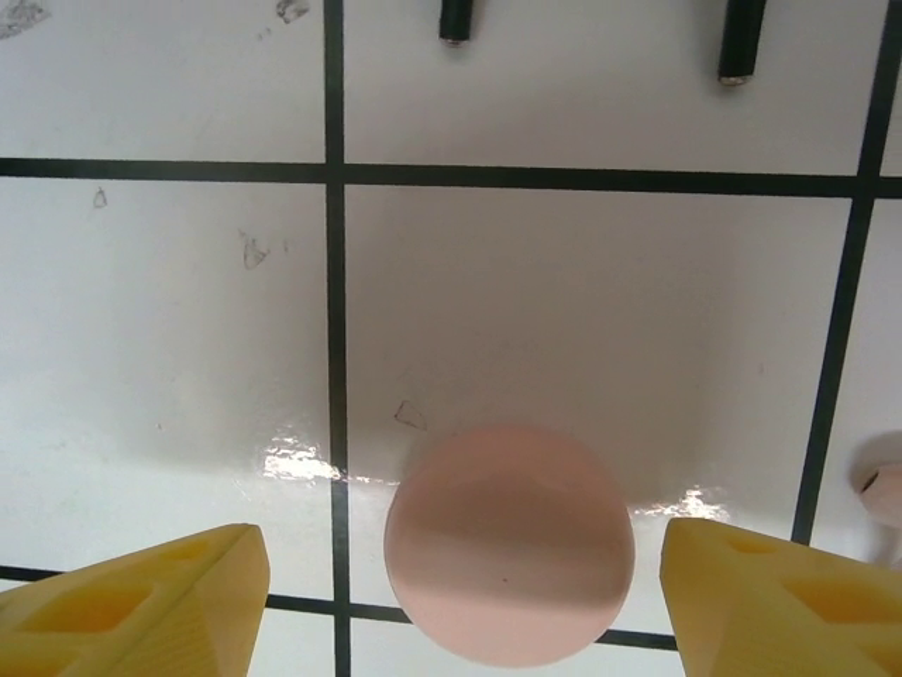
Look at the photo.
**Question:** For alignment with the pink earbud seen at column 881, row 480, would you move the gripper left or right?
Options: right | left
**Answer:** right

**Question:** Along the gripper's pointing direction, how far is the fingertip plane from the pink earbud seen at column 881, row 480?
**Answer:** 1.9 centimeters

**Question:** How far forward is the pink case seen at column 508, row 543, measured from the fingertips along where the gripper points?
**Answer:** 1.1 centimeters

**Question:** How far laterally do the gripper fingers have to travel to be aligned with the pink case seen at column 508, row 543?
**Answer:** 0.9 centimeters right

